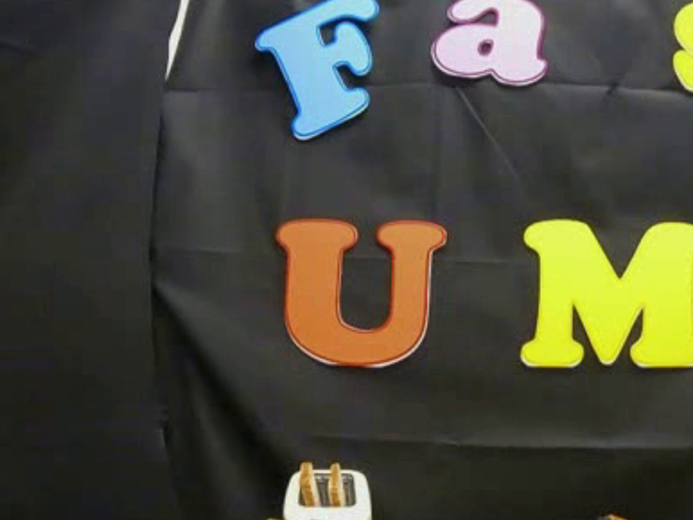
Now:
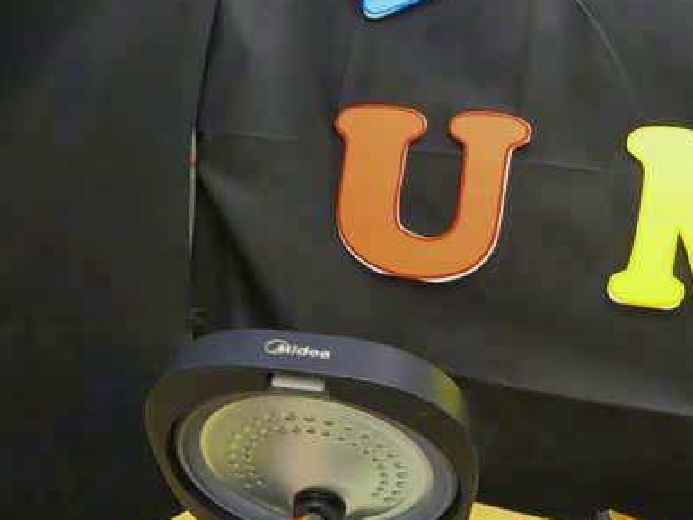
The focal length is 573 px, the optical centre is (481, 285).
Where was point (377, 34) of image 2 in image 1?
[306, 154]
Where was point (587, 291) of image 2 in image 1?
[505, 360]
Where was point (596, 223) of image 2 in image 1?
[506, 305]
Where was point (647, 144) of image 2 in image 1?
[540, 236]
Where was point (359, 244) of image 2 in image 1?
[308, 341]
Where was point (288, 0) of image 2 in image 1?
[224, 122]
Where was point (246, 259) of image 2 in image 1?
[205, 360]
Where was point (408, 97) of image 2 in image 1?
[338, 211]
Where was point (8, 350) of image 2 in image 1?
[3, 445]
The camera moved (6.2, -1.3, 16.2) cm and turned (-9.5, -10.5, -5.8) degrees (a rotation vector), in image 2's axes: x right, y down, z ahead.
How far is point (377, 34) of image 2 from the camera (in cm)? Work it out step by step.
Same point in image 1: (306, 154)
Lens distortion: too large to triangulate
Estimated depth ≈ 85.3 cm
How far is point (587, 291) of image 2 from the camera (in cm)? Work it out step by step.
Same point in image 1: (505, 360)
Lens distortion: too large to triangulate
Estimated depth ≈ 80.4 cm
